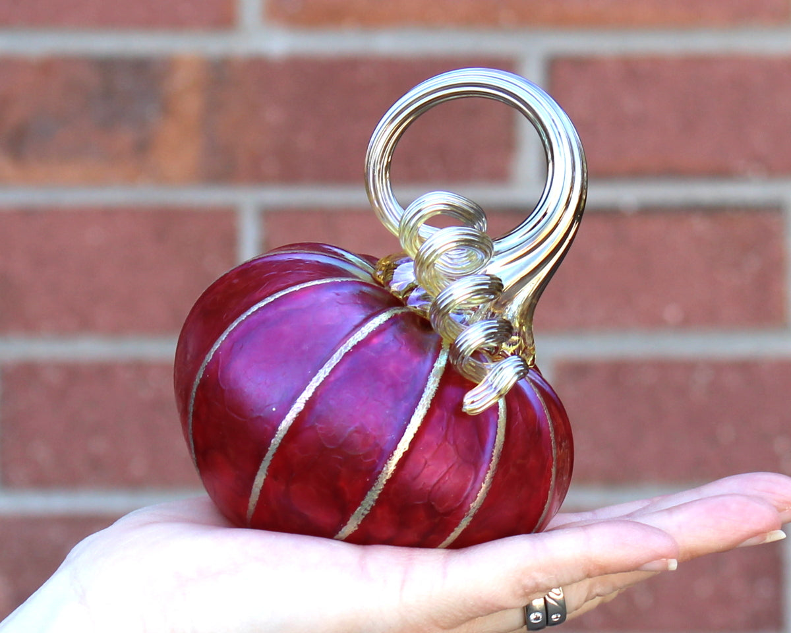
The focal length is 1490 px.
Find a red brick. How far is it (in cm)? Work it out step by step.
Location: (619, 264)
Edge pixels: (263, 229), (782, 280)
Span in pixels = √((782 − 263)² + (280 − 229)²) = 521 px
True span ≈ 19.4 cm
Depth = focal length × true span / span in pixels = 1490 × 19.4 / 521 = 55.5 cm
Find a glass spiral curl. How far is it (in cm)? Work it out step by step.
Location: (457, 293)
Edge pixels: (418, 198), (498, 399)
Span in pixels = √((498 − 418)² + (399 − 198)²) = 216 px
True span ≈ 5.4 cm
Depth = focal length × true span / span in pixels = 1490 × 5.4 / 216 = 37.3 cm
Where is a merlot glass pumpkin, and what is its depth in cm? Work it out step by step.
Location: (392, 361)
Edge pixels: (262, 527), (574, 132)
Span in pixels = √((574 − 262)² + (527 − 132)²) = 503 px
True span ≈ 12.6 cm
Depth = focal length × true span / span in pixels = 1490 × 12.6 / 503 = 37.3 cm
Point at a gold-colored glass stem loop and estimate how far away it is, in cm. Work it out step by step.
Location: (465, 253)
Edge pixels: (477, 68), (479, 410)
Span in pixels = √((479 − 477)² + (410 − 68)²) = 342 px
True span ≈ 8.8 cm
Depth = focal length × true span / span in pixels = 1490 × 8.8 / 342 = 38.3 cm
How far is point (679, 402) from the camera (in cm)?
55.7
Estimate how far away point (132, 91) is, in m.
0.549
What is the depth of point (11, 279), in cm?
55.6
